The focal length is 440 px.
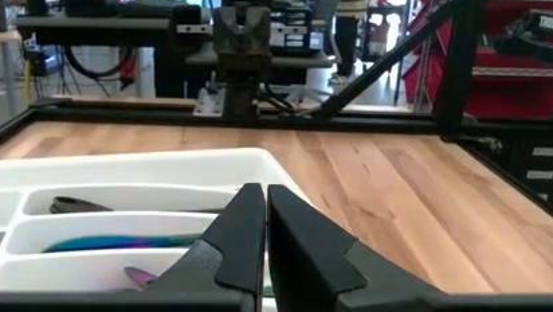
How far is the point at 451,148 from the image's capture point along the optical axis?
73.6 cm

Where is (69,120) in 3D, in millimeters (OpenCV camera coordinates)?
(-373, -63, 742)

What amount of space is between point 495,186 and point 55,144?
63.0cm

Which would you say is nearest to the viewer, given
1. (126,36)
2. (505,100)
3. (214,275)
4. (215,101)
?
(214,275)

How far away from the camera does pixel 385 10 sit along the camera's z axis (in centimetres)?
397.0

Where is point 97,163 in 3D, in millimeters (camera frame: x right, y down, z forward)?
(-197, 8, 460)

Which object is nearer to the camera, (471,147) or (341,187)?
(341,187)

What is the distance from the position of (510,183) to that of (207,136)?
0.442 metres

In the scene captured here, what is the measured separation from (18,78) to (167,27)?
291.5cm

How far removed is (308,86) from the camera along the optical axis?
1098 mm

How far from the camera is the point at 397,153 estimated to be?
27.54 inches

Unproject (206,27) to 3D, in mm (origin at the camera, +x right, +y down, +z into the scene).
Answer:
(-97, -177, 584)

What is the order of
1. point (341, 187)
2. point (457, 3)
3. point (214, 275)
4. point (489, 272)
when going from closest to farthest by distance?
point (214, 275) < point (489, 272) < point (341, 187) < point (457, 3)

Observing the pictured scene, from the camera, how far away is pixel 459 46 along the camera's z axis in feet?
2.470

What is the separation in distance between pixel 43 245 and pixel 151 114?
1.434 ft

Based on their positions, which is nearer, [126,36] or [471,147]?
[471,147]

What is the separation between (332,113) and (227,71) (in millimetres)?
201

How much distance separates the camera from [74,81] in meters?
1.691

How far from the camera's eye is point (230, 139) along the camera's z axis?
70.5 centimetres

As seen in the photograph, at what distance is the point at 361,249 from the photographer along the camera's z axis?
0.075 meters

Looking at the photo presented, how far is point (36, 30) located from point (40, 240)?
2.884 ft

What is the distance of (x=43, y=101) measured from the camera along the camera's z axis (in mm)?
784

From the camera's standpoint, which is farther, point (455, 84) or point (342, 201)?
point (455, 84)
